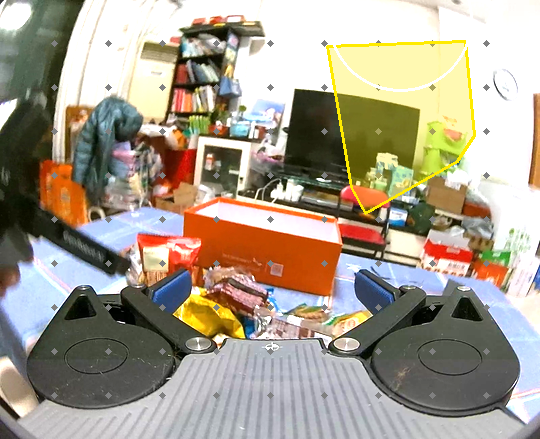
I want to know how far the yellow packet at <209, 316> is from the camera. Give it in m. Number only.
0.26

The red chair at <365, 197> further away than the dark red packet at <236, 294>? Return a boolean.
true

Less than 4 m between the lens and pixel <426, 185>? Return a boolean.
true

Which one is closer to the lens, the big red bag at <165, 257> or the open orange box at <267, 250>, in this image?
big red bag

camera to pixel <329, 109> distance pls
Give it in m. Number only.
1.83

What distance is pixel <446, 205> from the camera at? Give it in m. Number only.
1.51

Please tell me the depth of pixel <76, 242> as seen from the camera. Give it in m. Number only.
0.14

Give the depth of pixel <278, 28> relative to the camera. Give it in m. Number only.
2.10

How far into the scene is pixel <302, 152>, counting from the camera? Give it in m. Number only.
1.98

